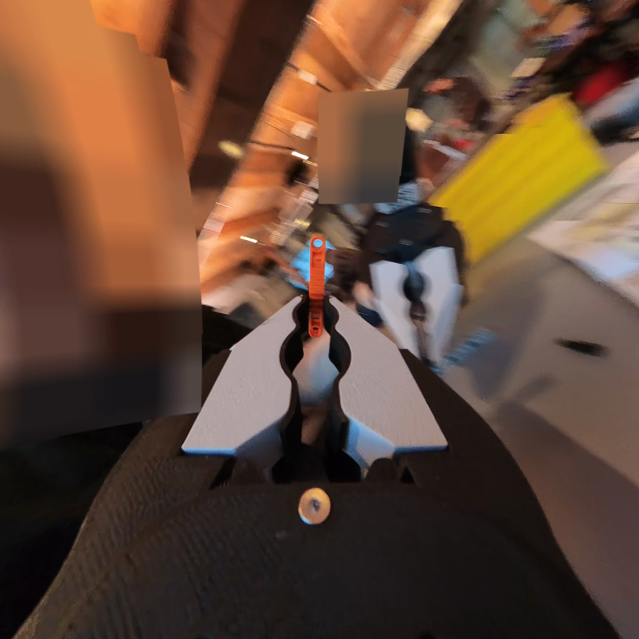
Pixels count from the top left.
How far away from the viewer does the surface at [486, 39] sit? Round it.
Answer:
Close to 471cm.
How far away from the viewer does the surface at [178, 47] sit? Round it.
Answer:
Close to 251cm.
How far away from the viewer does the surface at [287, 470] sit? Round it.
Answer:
Close to 34cm.
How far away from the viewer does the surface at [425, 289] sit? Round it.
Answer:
Close to 22cm.
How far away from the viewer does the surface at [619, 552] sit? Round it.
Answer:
Close to 10cm.
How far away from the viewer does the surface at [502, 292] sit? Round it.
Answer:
Close to 29cm.
